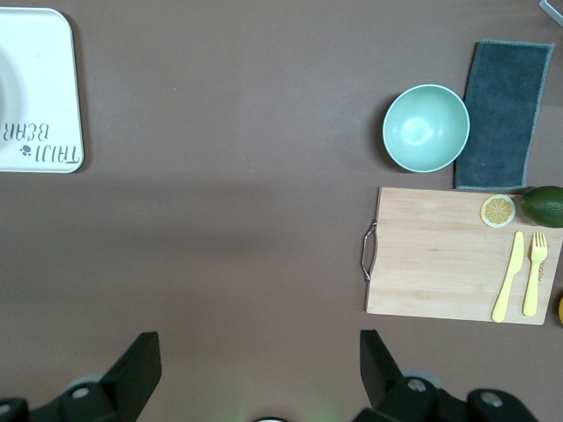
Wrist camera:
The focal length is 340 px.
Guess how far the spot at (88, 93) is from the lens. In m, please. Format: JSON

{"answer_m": 0.574}

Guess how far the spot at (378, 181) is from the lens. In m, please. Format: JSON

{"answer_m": 0.591}

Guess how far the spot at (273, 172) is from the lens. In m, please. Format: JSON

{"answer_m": 0.593}

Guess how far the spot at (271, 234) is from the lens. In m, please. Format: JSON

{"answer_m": 0.615}

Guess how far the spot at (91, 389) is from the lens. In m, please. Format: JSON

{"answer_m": 0.106}

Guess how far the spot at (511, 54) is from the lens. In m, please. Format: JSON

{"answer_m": 0.539}

